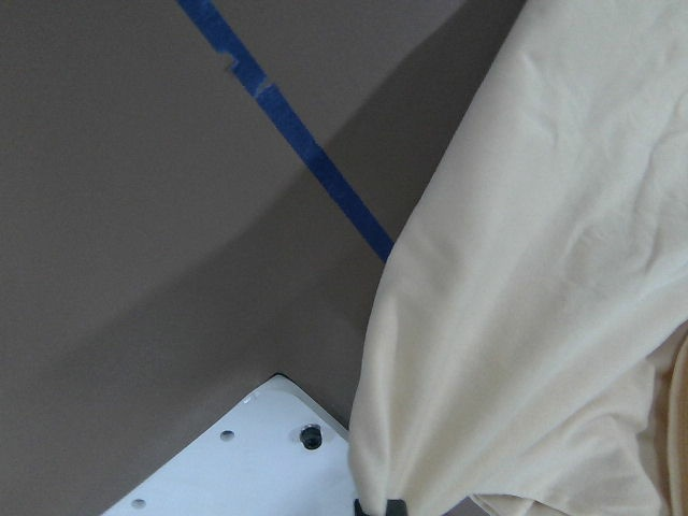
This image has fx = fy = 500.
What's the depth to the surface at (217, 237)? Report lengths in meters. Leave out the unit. 0.228
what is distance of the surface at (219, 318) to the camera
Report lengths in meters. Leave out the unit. 0.243
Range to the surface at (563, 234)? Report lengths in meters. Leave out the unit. 0.230
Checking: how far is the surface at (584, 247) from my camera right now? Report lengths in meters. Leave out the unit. 0.233
